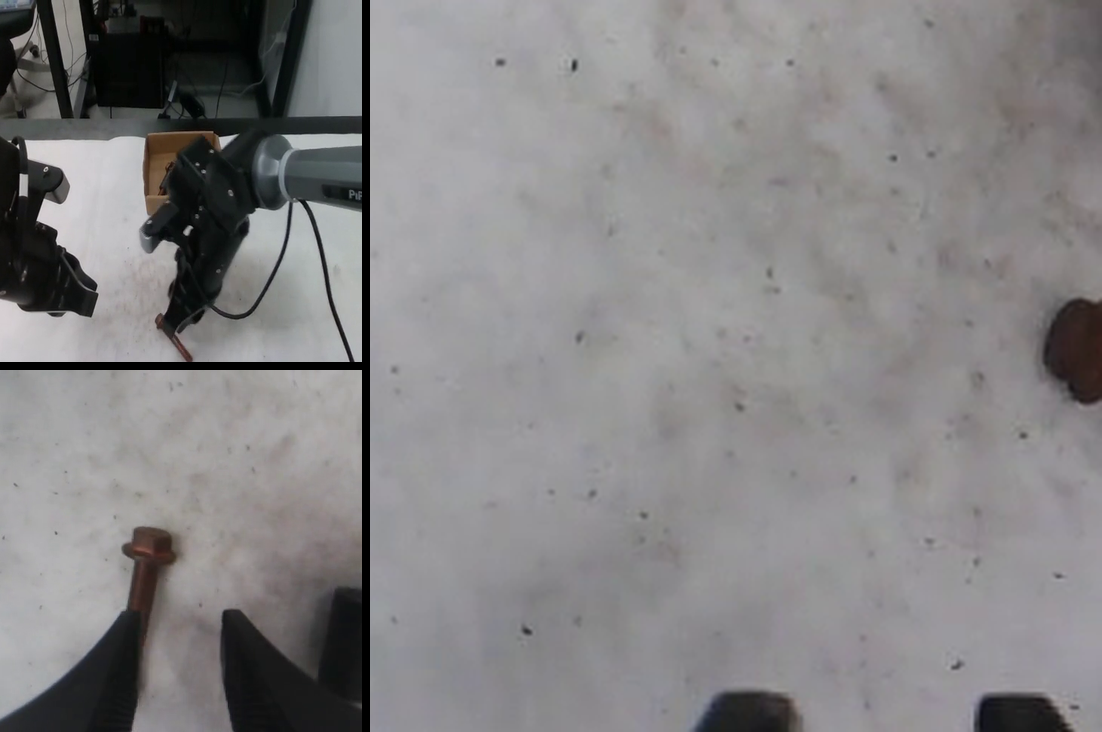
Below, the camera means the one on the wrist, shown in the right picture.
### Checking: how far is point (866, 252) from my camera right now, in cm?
25.3

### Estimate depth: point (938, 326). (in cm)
25.3

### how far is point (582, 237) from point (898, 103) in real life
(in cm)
6.5

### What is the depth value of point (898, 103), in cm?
26.1

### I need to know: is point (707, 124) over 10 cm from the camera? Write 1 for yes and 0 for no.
1

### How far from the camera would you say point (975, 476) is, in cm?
24.8

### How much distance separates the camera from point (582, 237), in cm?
24.5

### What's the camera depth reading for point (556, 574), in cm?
23.1

